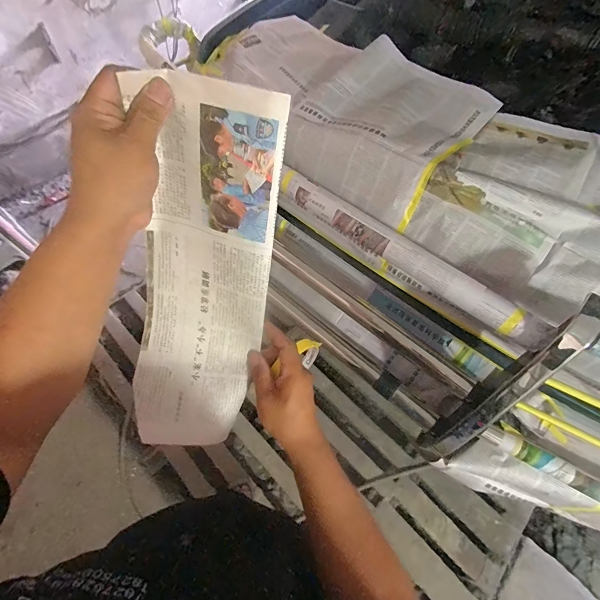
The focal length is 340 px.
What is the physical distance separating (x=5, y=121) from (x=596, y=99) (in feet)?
8.164

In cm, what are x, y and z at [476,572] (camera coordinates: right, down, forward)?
(64.4, 99.6, 124.1)

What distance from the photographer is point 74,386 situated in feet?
1.029

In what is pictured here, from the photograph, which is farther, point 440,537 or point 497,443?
point 440,537

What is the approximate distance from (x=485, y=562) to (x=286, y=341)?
143.1 cm

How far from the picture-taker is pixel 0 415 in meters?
0.273

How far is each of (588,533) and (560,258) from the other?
165.9 cm

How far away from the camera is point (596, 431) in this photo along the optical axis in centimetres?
69.3

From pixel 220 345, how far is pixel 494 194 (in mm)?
535

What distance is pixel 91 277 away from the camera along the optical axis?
0.282 m

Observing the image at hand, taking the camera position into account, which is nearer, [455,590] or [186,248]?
[186,248]

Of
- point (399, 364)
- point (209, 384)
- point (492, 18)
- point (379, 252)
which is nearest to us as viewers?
point (209, 384)

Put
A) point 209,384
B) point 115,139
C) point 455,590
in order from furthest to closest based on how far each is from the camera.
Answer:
point 455,590 > point 209,384 > point 115,139

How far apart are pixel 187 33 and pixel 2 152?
4.736 feet

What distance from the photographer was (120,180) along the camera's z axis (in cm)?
26.0

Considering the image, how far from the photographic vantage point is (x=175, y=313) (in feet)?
1.310

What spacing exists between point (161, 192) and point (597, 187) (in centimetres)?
73.4

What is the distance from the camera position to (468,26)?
3.655ft

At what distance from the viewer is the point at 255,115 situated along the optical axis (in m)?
0.268

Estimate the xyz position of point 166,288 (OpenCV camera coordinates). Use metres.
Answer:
(-0.153, -0.013, 0.388)

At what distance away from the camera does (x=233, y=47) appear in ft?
3.140

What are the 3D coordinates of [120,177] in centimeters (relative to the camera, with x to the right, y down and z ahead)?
(-13.7, -9.4, 25.9)

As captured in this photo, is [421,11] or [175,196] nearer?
[175,196]
